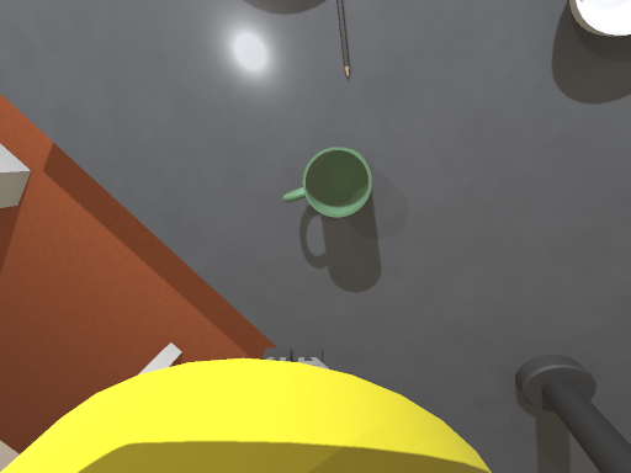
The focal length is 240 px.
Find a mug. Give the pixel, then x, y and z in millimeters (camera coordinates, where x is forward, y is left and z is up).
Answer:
[334,182], at (327, -26, 72)

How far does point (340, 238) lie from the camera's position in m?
0.355

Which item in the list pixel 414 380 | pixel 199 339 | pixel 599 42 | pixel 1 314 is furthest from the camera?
pixel 1 314

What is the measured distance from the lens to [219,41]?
301 mm

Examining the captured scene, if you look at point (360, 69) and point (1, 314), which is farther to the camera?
point (1, 314)

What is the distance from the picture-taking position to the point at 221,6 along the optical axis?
0.289 metres

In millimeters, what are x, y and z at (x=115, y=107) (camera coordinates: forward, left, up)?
(354, 290, 186)

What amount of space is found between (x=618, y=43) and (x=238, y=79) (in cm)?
40.0

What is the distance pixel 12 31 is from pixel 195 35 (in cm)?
28.3

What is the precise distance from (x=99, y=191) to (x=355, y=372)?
148.1 cm

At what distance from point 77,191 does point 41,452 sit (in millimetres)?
1733

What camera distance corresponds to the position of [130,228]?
1268 mm

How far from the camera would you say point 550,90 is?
0.259 m

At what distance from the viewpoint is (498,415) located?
1.332ft

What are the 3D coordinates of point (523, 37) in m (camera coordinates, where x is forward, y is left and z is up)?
(0.249, -0.212, 0.203)

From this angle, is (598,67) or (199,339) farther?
(199,339)

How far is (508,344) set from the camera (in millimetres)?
361

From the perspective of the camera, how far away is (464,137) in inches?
11.30

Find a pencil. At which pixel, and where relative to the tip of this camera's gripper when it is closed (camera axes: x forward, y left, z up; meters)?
[343,35], offset (0.180, -0.039, 0.268)
